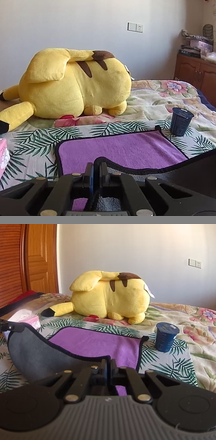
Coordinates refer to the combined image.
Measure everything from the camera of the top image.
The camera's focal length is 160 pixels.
Question: What's the distance from my viewpoint to the towel at pixel column 118, row 150? Answer in a sentence.
Answer: The distance from the camera to the towel at pixel column 118, row 150 comes out to 33.7 centimetres.

Question: Let me know the depth of the surface at column 162, row 145. Answer in a sentence.
Answer: The surface at column 162, row 145 lies at roughly 36.9 centimetres from the camera.

Question: What depth would a depth sensor at the camera report for the surface at column 148, row 108? Answer in a sentence.
Answer: The range from the camera to the surface at column 148, row 108 is 62.9 centimetres.

Question: Answer this for the image: the surface at column 176, row 67 closer to the camera than the surface at column 10, row 73? True or false?
Answer: False.

Question: How far apart are the towel at pixel column 118, row 150 and the surface at column 10, row 73 in real space, point to point? Answer in a sentence.
Answer: The towel at pixel column 118, row 150 and the surface at column 10, row 73 are 138.1 centimetres apart.

Question: If you measured straight from the surface at column 148, row 108 to the surface at column 143, row 7 with a ruler, what would you get? Answer in a sentence.
Answer: The estimated distance from the surface at column 143, row 7 to the surface at column 148, row 108 is 131.0 centimetres.

Question: What depth does the camera see the surface at column 77, row 146 at? Answer in a sentence.
Answer: The depth of the surface at column 77, row 146 is 33.6 centimetres.

Question: The surface at column 143, row 7 further away than the surface at column 166, row 138? True or false?
Answer: True.

